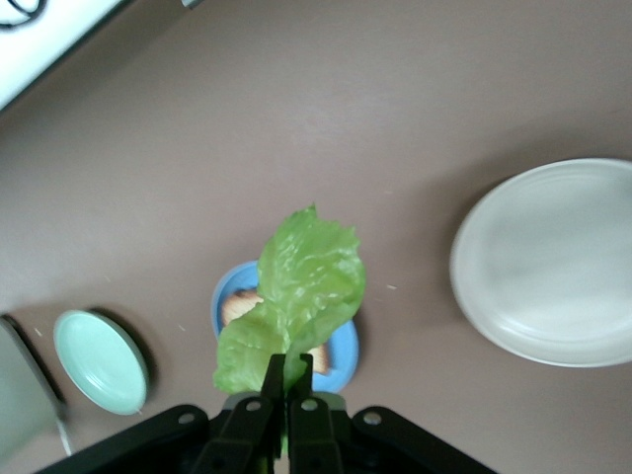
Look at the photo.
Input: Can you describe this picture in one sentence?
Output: A black gripper holds a green lettuce leaf over a blue dish with what looks like bread in it, with a white plate and a small pale green dish also on the plain tabletop.
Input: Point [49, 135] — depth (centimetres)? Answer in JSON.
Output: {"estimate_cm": 56}
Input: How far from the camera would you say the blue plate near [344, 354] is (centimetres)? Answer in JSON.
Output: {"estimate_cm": 46}
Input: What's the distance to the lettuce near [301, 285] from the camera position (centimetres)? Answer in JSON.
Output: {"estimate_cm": 17}
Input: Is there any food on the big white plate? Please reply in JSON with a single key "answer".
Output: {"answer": "no"}
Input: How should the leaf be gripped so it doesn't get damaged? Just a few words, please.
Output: Gently, by its base.
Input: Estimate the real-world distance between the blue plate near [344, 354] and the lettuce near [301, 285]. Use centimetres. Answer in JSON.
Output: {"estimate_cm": 32}
